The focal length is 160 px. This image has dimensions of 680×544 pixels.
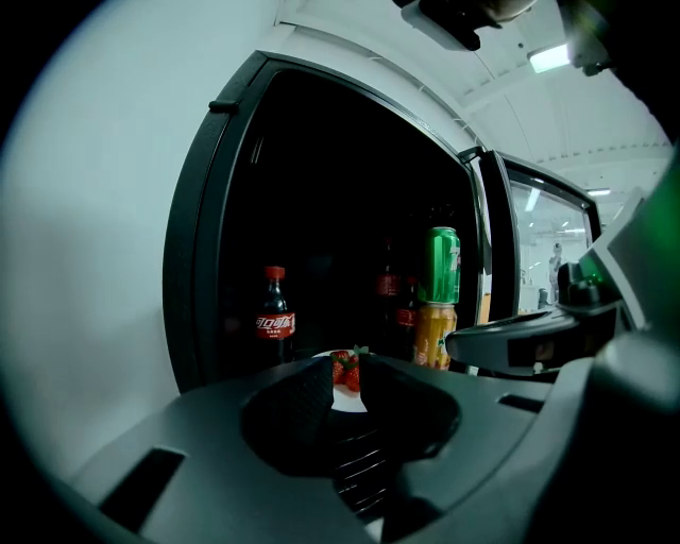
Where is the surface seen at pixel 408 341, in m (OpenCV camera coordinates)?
(0.111, 0.114, 0.239)

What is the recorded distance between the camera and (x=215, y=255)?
0.242 ft

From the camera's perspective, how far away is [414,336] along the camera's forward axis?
0.23 m

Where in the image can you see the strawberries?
(345, 369)

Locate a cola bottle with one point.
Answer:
[274,319]

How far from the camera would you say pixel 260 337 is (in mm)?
183

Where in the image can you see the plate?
[347,400]

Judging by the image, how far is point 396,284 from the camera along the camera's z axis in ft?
0.92

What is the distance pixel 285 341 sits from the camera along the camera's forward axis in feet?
0.64

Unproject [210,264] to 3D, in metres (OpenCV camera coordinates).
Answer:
(-0.071, -0.004, 0.073)

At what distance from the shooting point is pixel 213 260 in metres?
0.07

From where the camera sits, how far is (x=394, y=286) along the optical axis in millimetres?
281

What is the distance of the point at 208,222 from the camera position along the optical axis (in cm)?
7.1
